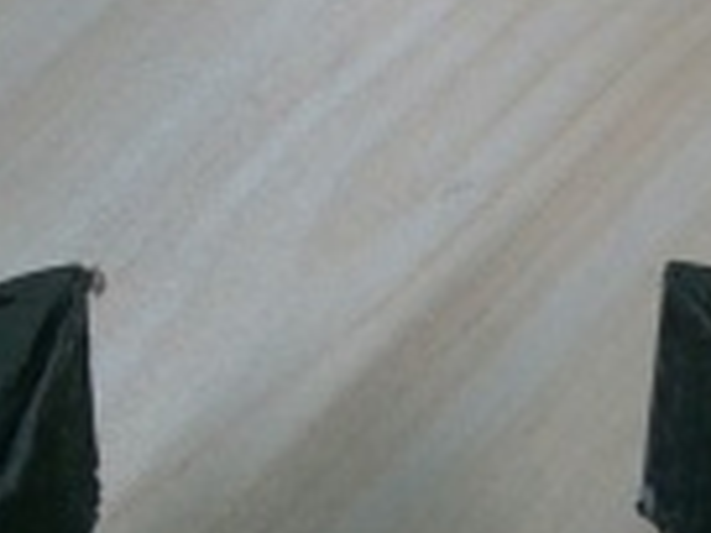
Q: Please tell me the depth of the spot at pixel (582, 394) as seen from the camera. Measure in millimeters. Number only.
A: 137
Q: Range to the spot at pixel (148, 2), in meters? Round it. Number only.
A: 0.15
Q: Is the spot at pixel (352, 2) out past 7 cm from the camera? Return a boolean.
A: True
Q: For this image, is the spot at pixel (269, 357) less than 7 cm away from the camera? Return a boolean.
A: False
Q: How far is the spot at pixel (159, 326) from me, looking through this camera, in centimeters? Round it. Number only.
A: 13
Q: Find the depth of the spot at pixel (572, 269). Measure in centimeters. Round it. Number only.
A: 14
